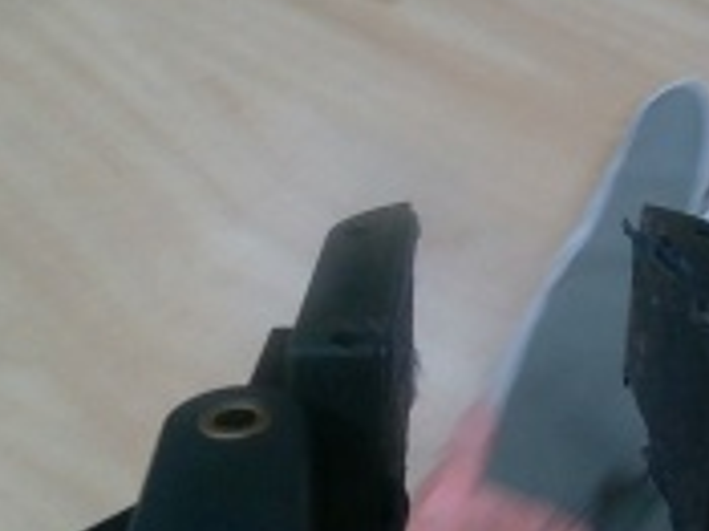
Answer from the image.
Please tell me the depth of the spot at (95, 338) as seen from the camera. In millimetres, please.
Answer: 224 millimetres
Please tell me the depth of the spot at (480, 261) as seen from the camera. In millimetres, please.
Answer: 219 millimetres
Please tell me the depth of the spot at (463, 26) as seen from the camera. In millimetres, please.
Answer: 266 millimetres
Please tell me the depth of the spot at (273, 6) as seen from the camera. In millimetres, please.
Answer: 283 millimetres
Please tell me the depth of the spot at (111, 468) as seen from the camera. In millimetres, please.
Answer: 204 millimetres
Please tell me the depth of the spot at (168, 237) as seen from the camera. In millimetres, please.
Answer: 238 millimetres
